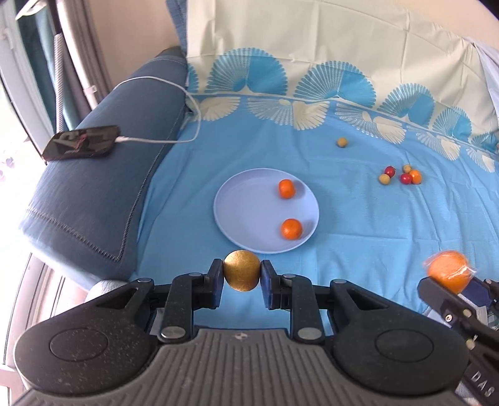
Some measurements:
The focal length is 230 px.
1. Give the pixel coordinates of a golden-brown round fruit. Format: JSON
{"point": [241, 270]}
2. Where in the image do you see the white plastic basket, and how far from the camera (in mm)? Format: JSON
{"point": null, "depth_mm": null}
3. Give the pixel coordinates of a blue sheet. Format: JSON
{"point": [359, 237]}
